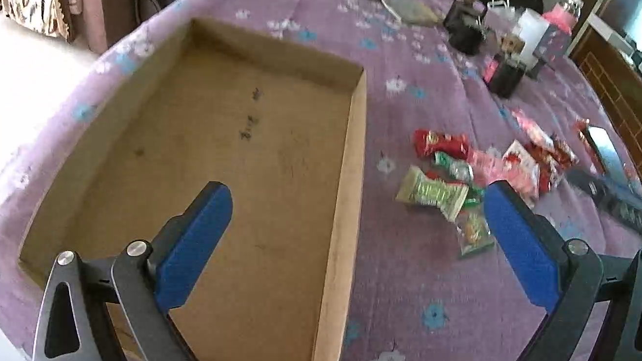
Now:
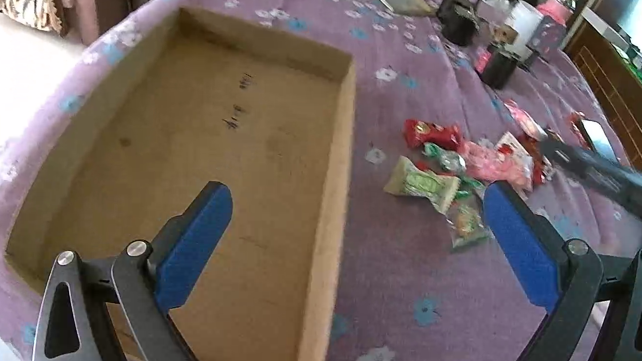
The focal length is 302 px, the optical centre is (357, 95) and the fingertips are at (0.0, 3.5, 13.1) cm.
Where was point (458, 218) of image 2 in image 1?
[467, 225]
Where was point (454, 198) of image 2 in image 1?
[463, 206]
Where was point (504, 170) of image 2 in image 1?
[511, 178]
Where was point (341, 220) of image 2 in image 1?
[354, 227]
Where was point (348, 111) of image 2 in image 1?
[360, 122]
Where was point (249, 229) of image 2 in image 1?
[264, 236]
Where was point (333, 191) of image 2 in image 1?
[345, 199]
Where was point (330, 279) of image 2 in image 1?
[342, 284]
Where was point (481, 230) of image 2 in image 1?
[488, 237]
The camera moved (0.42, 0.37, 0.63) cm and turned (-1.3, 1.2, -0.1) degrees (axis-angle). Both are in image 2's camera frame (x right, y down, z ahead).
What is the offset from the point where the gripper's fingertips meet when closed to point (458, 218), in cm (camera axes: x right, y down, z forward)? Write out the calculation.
Match in image 1: (467, 225)
Lens distortion: too large to triangulate
Estimated depth ≈ 23.6 cm
Right of the camera ≈ 8.7 cm
Down from the camera ≈ 10.6 cm
Offset = (right, down, depth) − fingertips = (8.7, 10.6, 23.6) − (0.0, 3.5, 13.1) = (8.7, 7.1, 10.5) cm
Between the fingers? no
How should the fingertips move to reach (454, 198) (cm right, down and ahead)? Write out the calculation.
Match in image 1: (463, 206)
Lens distortion: too large to triangulate
Estimated depth ≈ 24.7 cm
Right of the camera ≈ 8.7 cm
Down from the camera ≈ 9.1 cm
Offset = (right, down, depth) − fingertips = (8.7, 9.1, 24.7) − (0.0, 3.5, 13.1) = (8.7, 5.6, 11.6) cm
Between the fingers? no
